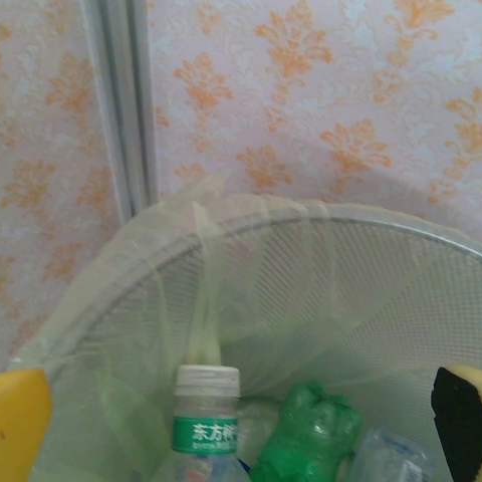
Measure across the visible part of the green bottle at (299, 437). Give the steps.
Actual size ≈ 5.5 cm
Opposite edges: (275, 427), (345, 458)
Size in pixels = sqrt((345 - 275)^2 + (458 - 427)^2) = 77 px
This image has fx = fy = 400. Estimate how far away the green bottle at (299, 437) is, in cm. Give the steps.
Distance = focal length * actual size / size in pixels = 400 * 5.5 / 77 = 28.6 cm
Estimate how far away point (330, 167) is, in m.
0.341
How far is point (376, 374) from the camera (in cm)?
27.5
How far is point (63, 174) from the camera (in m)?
0.374
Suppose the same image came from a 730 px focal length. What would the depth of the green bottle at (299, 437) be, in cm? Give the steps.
Distance = focal length * actual size / size in pixels = 730 * 5.5 / 77 = 52.1 cm
